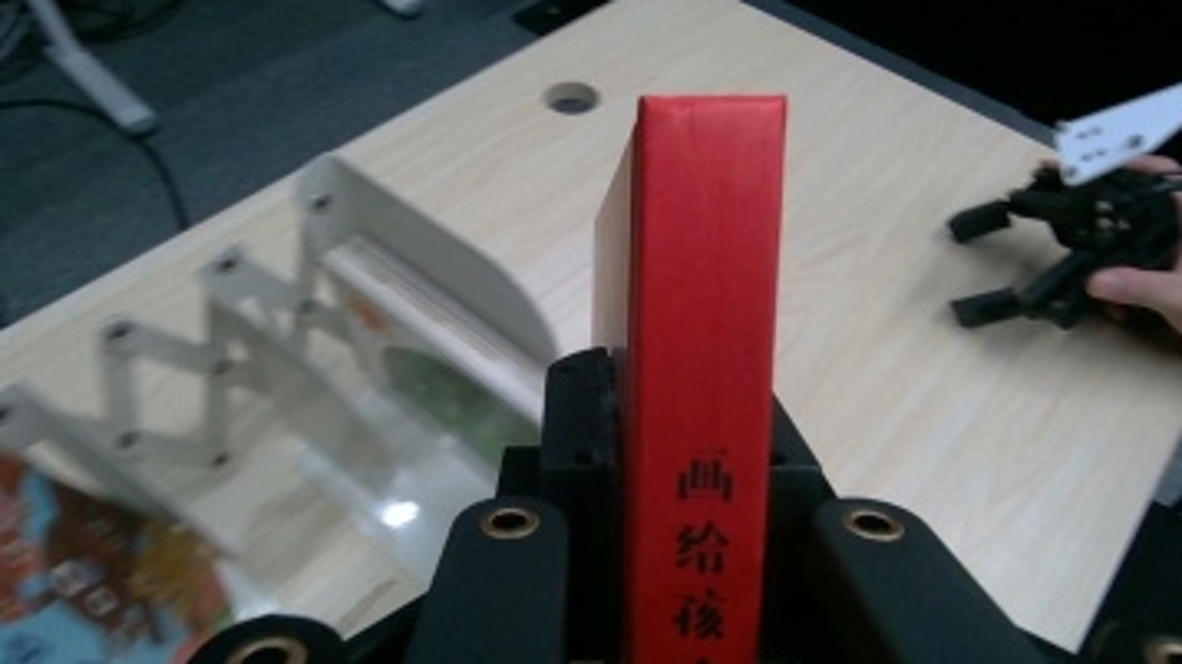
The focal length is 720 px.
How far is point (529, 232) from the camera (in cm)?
53.6
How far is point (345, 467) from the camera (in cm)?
41.6
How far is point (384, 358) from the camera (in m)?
0.392
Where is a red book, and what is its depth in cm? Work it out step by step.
Location: (708, 137)
Edges: (622, 421), (767, 428)
Apparent size = √((767 - 622)² + (428 - 421)²) = 145 px
Physical size ≈ 1.3 cm
Distance = focal length × physical size / apparent size = 720 × 1.3 / 145 = 6.5 cm
